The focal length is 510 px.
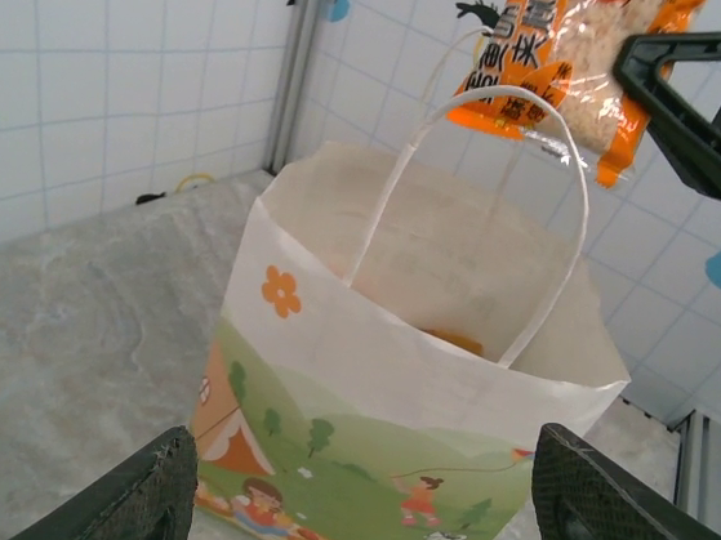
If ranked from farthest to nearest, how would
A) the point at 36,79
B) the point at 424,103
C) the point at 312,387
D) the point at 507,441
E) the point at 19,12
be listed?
the point at 424,103, the point at 36,79, the point at 19,12, the point at 312,387, the point at 507,441

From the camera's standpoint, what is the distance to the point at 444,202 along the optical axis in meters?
0.371

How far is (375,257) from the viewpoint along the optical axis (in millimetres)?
399

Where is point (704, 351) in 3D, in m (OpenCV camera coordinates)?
(0.431, 0.102, 0.626)

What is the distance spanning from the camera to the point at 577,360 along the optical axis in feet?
0.870

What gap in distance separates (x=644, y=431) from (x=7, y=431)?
0.652m

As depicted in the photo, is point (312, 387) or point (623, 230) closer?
point (312, 387)

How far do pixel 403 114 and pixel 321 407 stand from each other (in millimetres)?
574

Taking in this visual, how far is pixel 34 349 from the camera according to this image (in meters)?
0.446

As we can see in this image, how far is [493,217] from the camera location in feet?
1.168

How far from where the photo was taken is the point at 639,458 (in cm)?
55.9

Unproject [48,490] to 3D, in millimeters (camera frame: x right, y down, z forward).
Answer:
(-226, 160, 358)

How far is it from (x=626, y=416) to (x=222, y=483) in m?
0.501

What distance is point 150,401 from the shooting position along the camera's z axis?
17.32 inches

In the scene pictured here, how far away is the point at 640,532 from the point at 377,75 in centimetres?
74.8

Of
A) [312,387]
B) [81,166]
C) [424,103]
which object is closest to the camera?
[312,387]

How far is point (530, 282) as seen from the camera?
13.42 inches

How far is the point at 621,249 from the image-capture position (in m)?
0.639

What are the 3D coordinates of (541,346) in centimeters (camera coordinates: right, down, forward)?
(11.3, 4.8, 31.6)

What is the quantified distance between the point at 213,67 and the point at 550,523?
0.710 meters

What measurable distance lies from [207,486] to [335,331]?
0.629ft

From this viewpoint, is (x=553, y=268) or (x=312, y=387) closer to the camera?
(x=312, y=387)

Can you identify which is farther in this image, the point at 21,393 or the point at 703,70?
the point at 703,70
